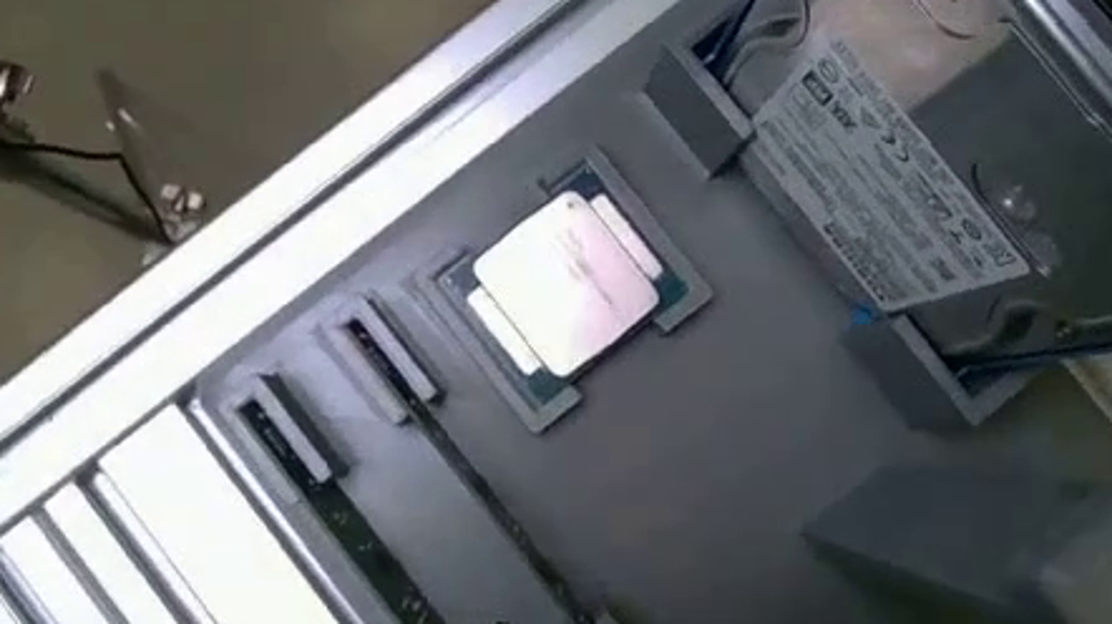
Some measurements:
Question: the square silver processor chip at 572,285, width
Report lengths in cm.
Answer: Roughly 4.9 centimeters.

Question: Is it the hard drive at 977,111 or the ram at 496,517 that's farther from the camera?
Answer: Looks like the ram.

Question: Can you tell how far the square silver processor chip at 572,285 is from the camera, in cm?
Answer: It's roughly 27.6 centimeters from the lens.

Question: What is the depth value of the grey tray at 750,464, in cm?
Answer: I'd estimate 28.5 centimeters.

